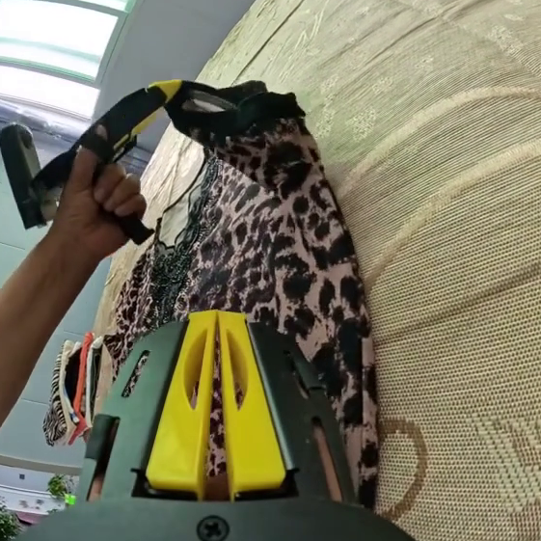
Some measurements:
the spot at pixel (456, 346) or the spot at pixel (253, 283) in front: The spot at pixel (456, 346)
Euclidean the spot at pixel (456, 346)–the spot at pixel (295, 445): 9.2 centimetres
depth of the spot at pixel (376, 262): 15.8 centimetres
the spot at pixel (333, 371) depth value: 14.5 centimetres
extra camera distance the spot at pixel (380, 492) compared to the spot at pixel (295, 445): 3.6 centimetres
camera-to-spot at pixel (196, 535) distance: 3.2 centimetres
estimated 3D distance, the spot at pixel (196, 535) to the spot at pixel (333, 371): 12.3 centimetres
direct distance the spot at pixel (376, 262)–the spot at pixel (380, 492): 12.4 centimetres
